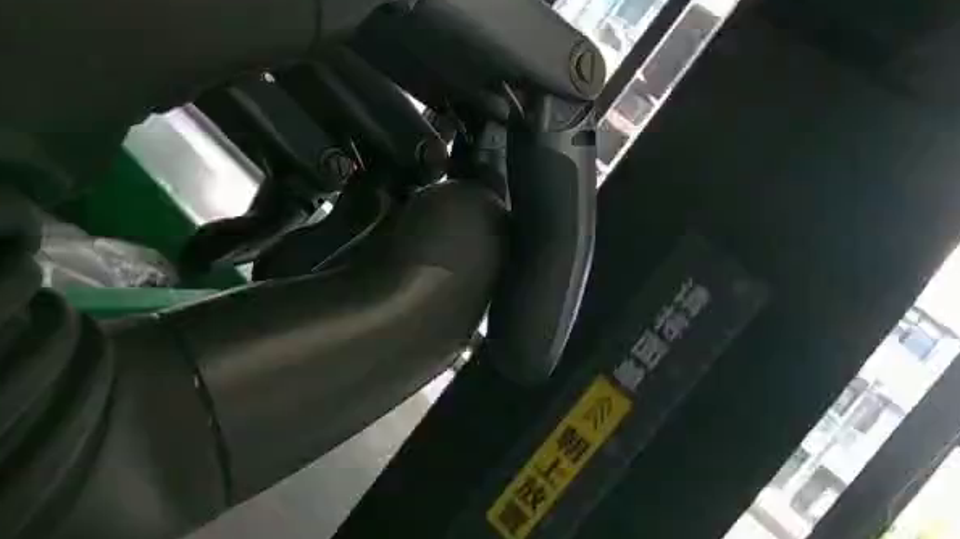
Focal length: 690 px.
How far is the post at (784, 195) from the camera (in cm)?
37.3
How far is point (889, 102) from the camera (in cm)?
38.0
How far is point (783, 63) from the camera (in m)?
0.398
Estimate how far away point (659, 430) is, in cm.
38.1
